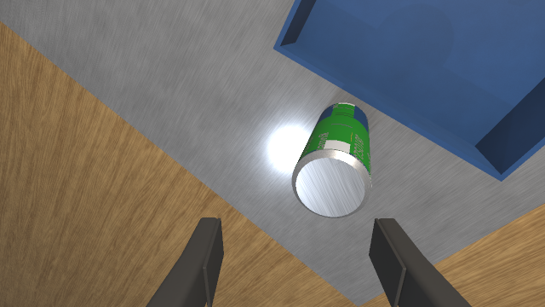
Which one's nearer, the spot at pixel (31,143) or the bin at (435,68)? bin at (435,68)
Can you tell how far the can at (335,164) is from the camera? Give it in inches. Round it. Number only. 7
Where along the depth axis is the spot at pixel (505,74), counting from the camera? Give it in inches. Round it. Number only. 9
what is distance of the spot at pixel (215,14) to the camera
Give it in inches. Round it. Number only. 11
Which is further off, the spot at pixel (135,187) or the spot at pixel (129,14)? spot at pixel (135,187)
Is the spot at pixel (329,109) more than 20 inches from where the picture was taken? no
